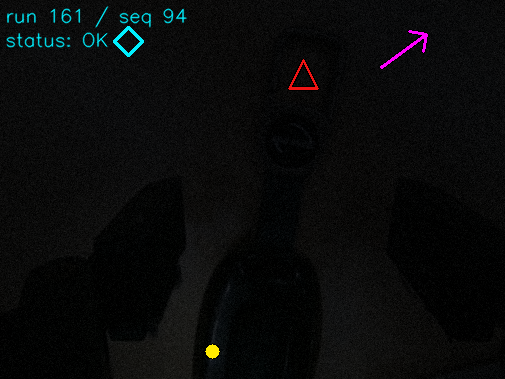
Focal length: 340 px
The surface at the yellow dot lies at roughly 8.9cm from the camera.
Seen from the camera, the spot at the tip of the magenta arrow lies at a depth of 9.9cm.
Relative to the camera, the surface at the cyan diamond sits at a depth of 10.3cm.
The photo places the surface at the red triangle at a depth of 10.3cm.
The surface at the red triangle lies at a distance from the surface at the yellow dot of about 8.2cm.
